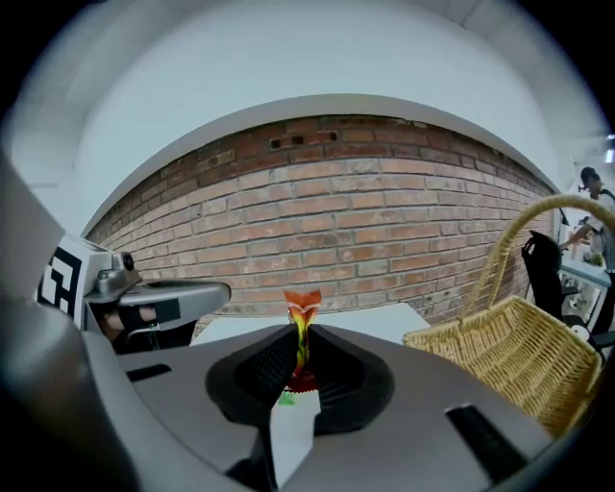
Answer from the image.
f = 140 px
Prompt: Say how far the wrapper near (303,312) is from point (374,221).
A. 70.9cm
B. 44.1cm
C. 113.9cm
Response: B.

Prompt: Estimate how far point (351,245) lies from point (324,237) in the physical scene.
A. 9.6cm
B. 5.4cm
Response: A.

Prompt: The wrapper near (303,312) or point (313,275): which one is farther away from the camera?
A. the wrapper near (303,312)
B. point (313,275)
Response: B.

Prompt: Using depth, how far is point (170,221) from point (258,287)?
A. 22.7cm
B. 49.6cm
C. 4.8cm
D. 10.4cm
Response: B.

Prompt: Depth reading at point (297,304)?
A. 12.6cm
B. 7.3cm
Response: A.

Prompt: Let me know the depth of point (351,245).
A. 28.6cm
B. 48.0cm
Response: B.

